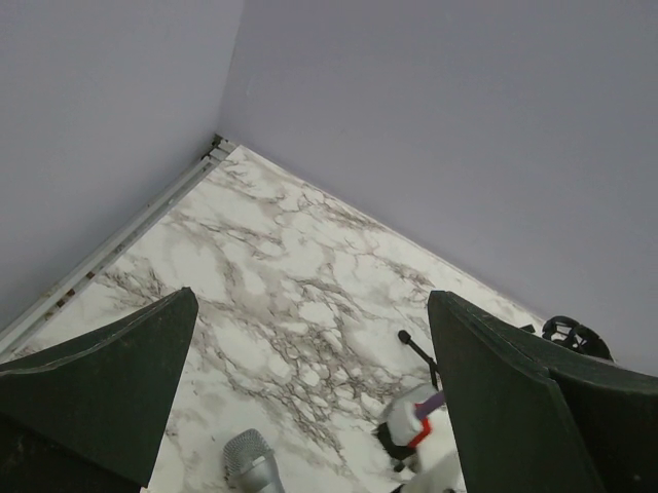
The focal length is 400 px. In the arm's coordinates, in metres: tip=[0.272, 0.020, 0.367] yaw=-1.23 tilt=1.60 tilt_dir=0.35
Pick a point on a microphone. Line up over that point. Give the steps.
Microphone: pixel (250, 462)
Spot straight below the gripper: (182, 489)
Offset right in the picture: about 0.053 m
Offset up in the picture: about 0.018 m
Picture right, in the arm's axes = (cos(yaw), sin(yaw)) = (cos(-1.23), sin(-1.23)) = (0.334, -0.942)
Picture up, in the arm's axes = (-sin(yaw), cos(yaw)) = (0.942, 0.334)
Move = offset right * picture right + offset up * picture up = 0.053 * (0.334, -0.942) + 0.018 * (0.942, 0.334) = (0.035, -0.044) m
Target = tip + move = (0.272, 0.020) + (0.035, -0.044) = (0.307, -0.024) m
Length of the move = sqrt(0.035^2 + (-0.044)^2) = 0.056 m
Lined up to begin with (within 0.02 m)? 0.056 >= 0.02, so no
